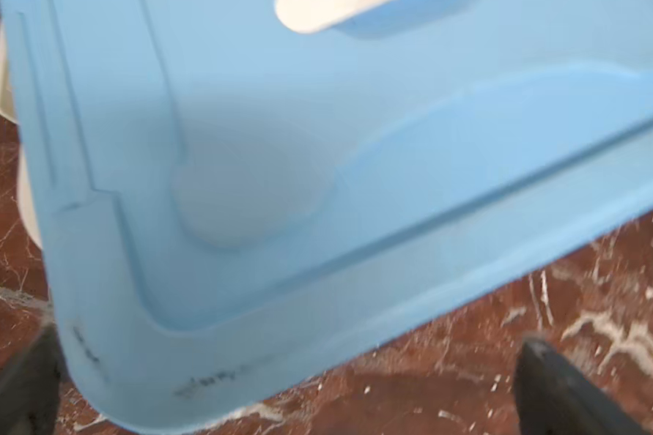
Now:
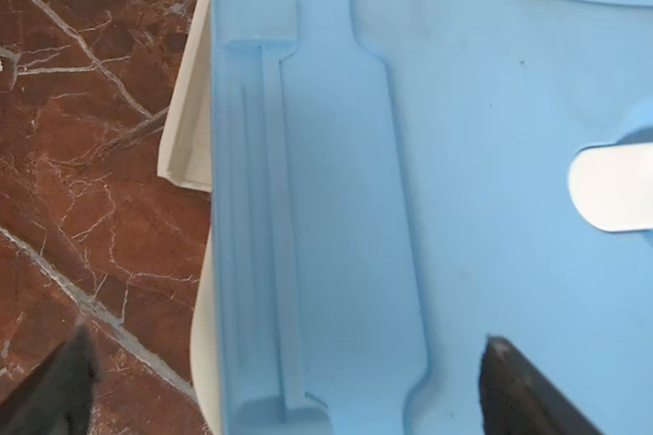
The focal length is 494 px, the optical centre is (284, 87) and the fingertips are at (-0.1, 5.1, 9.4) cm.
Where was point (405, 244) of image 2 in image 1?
[156, 78]
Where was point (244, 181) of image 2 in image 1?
[29, 68]
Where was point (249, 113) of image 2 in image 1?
[27, 26]
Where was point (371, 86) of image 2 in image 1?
out of view
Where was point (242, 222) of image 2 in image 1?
[32, 96]
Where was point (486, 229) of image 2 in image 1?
[216, 53]
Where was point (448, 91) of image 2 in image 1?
out of view
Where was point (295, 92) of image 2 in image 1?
[61, 3]
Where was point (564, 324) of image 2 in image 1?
[280, 96]
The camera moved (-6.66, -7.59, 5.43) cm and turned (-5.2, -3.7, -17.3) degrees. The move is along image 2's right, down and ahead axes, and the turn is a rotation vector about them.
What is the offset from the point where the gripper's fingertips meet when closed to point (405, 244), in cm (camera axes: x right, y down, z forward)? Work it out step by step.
In image 1: (156, 78)
Lens distortion: small
Corrected for the turn = (156, 78) rotated by (5.2, 3.7, 17.3) degrees = (203, 1)
Parallax in y = 1 - 244 = -243 px
Pixels from centre = 1 - 87 = -86 px
Depth = (focal length · move down - pixels from centre · move ahead) / parallax = (494 · (-7.59) - (-86) · 5.43) / (-243) = (-3749.46 - (-466.98)) / (-243) = -3282.48 / (-243) = 13.5 cm
Right of the camera ≈ 3.3 cm
Down from the camera ≈ 4.0 cm
Offset = (right, down, depth) - fingertips = (3.3, 4.0, 13.5) - (-0.1, 5.1, 9.4) = (3.4, -1.1, 4.1) cm
Is that point where the fingertips would close? no
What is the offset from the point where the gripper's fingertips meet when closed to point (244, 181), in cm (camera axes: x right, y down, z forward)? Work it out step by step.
In image 1: (29, 68)
Lens distortion: small
Corrected for the turn = (29, 68) rotated by (5.2, 3.7, 17.3) degrees = (88, -45)
Parallax in y = -45 - 181 = -226 px
Pixels from centre = -45 - 87 = -132 px
Depth = (focal length · move down - pixels from centre · move ahead) / parallax = (494 · (-7.59) - (-132) · 5.43) / (-226) = (-3749.46 - (-716.76)) / (-226) = -3032.7 / (-226) = 13.4 cm
Right of the camera ≈ -1.1 cm
Down from the camera ≈ 2.4 cm
Offset = (right, down, depth) - fingertips = (-1.1, 2.4, 13.4) - (-0.1, 5.1, 9.4) = (-1.0, -2.7, 4.0) cm
Is that point where the fingertips would close? no
